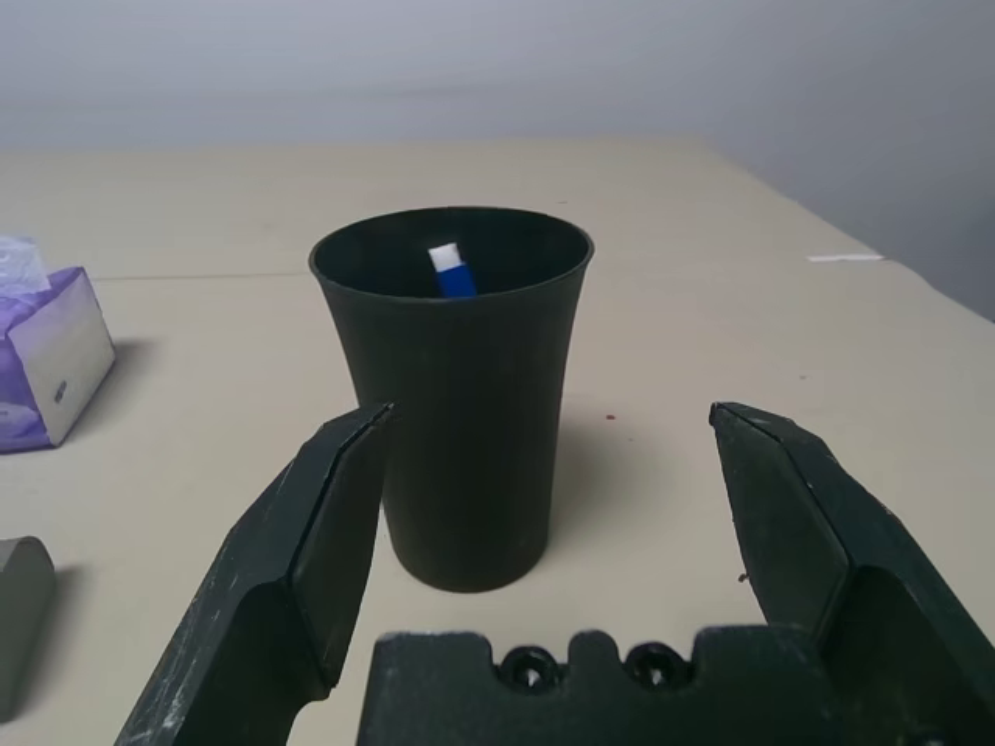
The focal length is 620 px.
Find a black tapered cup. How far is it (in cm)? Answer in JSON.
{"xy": [453, 409], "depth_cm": 16.7}
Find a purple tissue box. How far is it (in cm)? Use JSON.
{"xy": [52, 355], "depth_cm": 29.6}
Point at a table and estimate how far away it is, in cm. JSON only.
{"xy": [701, 327], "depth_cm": 38.5}
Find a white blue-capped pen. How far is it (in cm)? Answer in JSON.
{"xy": [450, 274], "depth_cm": 21.2}
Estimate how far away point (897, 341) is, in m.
0.361
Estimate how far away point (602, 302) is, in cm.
42.3
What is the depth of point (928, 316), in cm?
39.0
